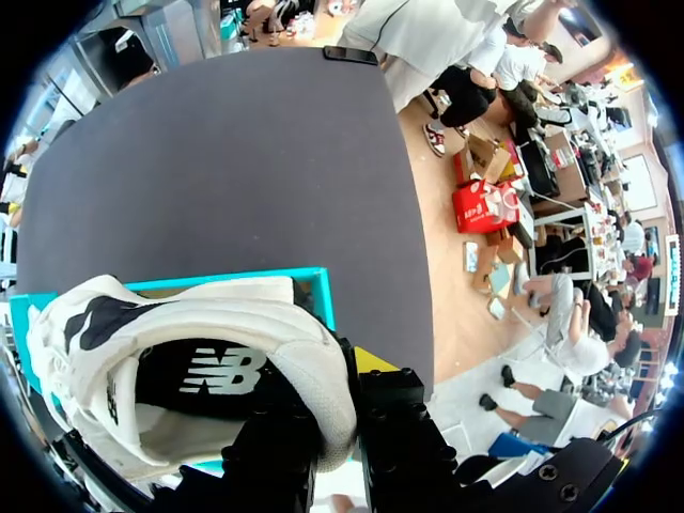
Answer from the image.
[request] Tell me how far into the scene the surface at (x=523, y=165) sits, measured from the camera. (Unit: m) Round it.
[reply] approx. 1.07 meters
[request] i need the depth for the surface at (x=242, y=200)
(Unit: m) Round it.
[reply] approx. 0.37 meters
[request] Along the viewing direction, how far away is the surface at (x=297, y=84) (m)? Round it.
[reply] approx. 0.41 meters
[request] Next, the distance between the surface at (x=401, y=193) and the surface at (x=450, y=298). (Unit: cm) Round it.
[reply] approx. 111 centimeters
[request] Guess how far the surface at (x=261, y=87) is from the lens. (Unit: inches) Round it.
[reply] approx. 16 inches
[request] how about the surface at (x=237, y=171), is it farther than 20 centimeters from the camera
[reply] yes
